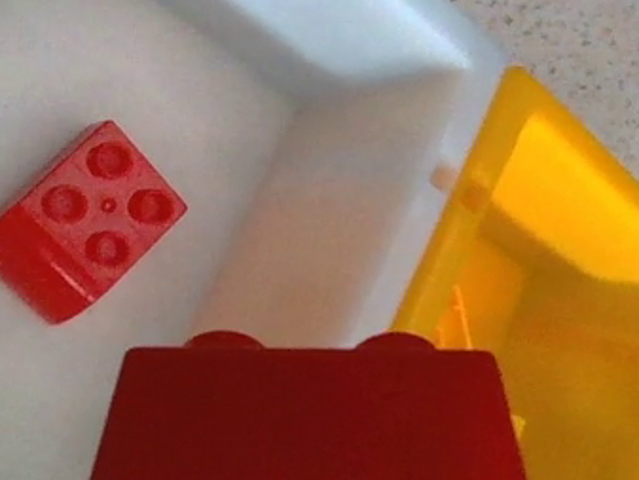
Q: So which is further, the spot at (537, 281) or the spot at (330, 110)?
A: spot at (537, 281)
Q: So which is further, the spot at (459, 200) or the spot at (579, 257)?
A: spot at (579, 257)
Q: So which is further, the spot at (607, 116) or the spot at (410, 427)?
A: spot at (607, 116)
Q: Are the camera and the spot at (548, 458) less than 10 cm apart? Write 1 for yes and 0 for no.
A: 0
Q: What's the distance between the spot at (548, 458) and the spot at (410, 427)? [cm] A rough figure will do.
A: 20
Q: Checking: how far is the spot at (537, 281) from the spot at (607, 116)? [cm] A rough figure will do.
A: 8
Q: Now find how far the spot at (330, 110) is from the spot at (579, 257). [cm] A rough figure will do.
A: 10
